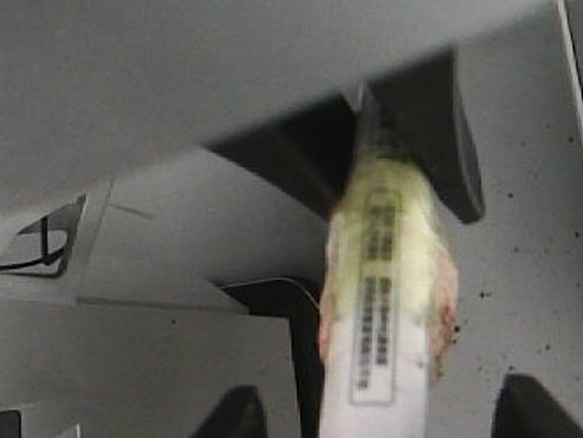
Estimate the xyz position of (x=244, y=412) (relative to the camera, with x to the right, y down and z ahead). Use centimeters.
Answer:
(-0.5, 2.3, 10.4)

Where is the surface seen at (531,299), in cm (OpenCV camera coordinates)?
(30.9, 10.5, 108.6)

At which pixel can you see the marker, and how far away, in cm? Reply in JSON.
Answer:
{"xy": [374, 336], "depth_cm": 12.3}

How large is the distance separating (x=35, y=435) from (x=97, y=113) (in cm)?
39.3

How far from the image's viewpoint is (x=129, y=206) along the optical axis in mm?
1279

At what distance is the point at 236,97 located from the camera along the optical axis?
0.204 ft

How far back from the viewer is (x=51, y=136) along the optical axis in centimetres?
7.0

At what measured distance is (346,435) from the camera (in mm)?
112

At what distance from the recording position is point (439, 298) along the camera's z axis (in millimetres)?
137

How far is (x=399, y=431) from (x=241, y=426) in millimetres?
23

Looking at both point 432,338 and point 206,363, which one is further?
point 206,363

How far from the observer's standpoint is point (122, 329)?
0.674 metres

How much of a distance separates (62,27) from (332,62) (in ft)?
0.057

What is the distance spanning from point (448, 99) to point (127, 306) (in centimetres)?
58.8

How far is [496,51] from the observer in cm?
120.4

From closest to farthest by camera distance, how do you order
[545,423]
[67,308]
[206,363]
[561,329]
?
1. [545,423]
2. [67,308]
3. [206,363]
4. [561,329]

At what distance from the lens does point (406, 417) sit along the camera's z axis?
0.373 ft

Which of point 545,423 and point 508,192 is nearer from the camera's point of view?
point 545,423
